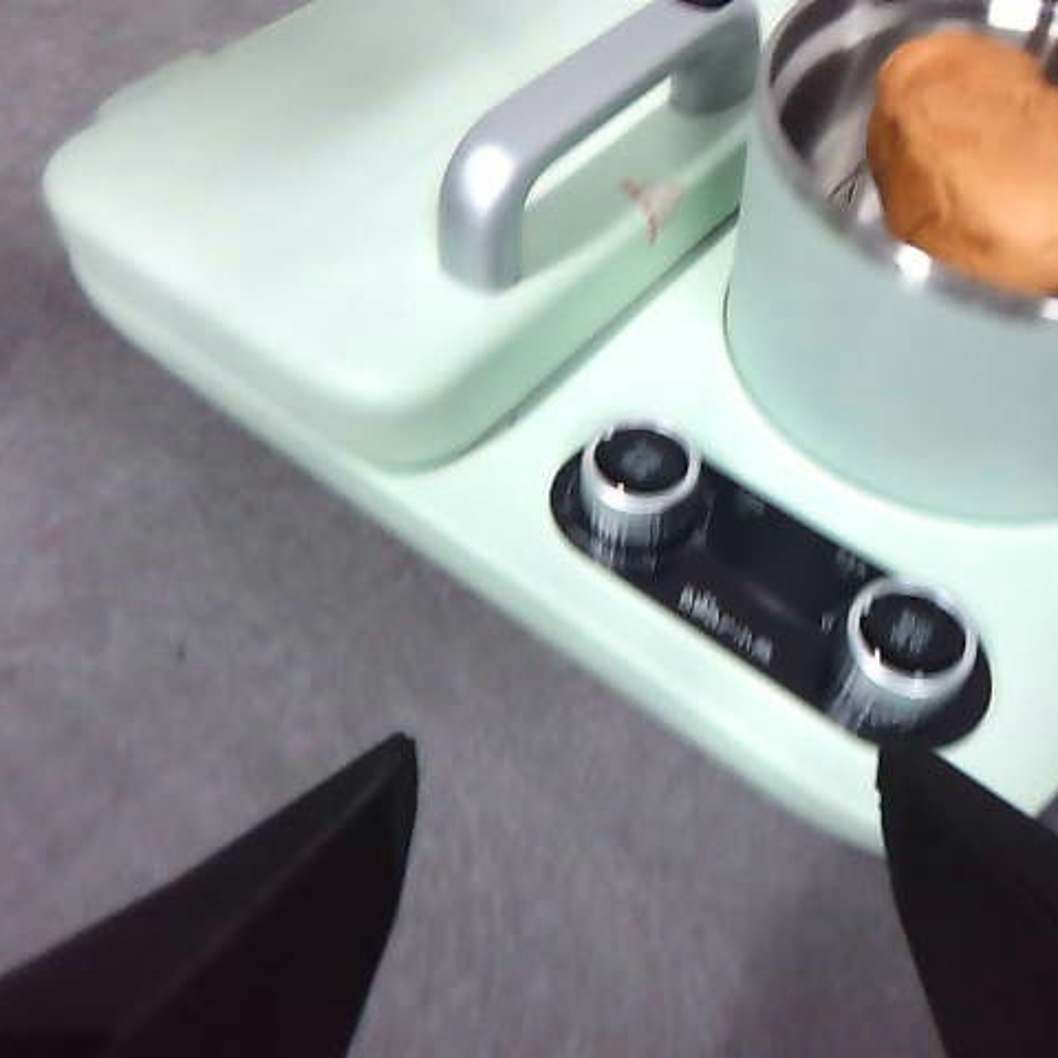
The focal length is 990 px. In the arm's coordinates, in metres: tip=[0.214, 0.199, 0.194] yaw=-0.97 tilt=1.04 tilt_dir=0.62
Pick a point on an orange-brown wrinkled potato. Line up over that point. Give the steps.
Orange-brown wrinkled potato: at (995, 159)
Spot straight below the gripper: (651, 1051)
Error right in the picture: about 0.091 m
Error up in the picture: about 0.189 m
Picture right, in the arm's axes = (cos(yaw), sin(yaw)) = (cos(-0.97), sin(-0.97)) = (0.565, -0.825)
Picture up, in the arm's axes = (-sin(yaw), cos(yaw)) = (0.825, 0.565)
Move = error right * picture right + error up * picture up = 0.091 * (0.565, -0.825) + 0.189 * (0.825, 0.565) = (0.207, 0.032) m
New position = tip + move = (0.214, 0.199) + (0.207, 0.032) = (0.421, 0.231) m
Length of the move = sqrt(0.207^2 + 0.032^2) = 0.209 m
Lined up to begin with (within 0.02 m)? 0.209 >= 0.02, so no
